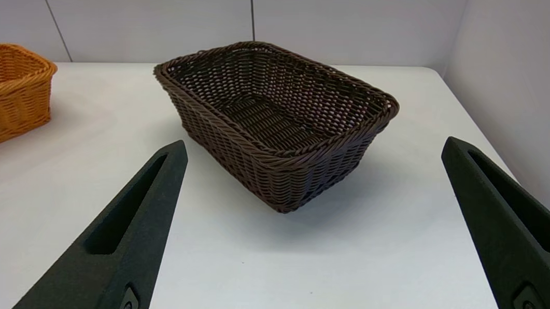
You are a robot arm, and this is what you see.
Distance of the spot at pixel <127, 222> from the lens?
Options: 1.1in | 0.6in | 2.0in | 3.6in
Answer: 3.6in
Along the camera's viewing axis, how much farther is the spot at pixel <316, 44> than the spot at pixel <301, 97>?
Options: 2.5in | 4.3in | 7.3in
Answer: 7.3in
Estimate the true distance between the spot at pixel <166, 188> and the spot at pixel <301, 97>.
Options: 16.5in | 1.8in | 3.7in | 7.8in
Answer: 16.5in
